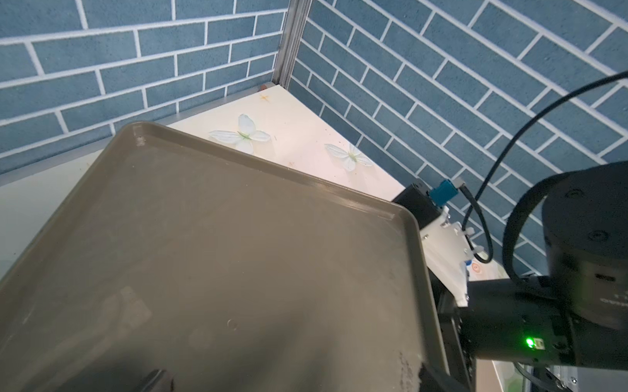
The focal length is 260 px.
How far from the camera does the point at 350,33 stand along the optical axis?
575 millimetres

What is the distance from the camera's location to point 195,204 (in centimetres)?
14.6

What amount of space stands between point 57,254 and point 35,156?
360 mm

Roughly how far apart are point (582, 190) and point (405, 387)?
0.444 ft

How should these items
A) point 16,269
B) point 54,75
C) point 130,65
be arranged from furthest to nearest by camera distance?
point 130,65
point 54,75
point 16,269

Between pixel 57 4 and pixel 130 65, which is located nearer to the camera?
pixel 57 4

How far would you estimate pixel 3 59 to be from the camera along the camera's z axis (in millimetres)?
267

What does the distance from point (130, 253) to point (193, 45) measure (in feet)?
1.429

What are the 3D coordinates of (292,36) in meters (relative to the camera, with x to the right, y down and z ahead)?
(-0.052, -0.331, 0.620)

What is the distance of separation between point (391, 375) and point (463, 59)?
51.8cm

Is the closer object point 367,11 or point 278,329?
point 278,329

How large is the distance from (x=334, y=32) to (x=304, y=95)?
0.147m

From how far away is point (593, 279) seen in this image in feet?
0.418

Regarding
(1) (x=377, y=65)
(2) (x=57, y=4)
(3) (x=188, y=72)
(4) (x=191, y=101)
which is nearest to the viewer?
(2) (x=57, y=4)

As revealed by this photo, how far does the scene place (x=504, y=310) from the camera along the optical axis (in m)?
0.183

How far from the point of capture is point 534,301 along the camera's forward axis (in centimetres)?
18.1

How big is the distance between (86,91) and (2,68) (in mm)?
81

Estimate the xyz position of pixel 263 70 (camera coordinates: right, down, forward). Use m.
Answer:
(-0.124, -0.273, 0.639)

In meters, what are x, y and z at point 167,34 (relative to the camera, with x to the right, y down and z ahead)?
(-0.222, -0.225, 0.399)

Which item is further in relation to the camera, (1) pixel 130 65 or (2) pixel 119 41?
(1) pixel 130 65

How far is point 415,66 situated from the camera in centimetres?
53.5

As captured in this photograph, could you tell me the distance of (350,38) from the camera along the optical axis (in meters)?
0.579

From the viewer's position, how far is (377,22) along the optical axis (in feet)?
1.772
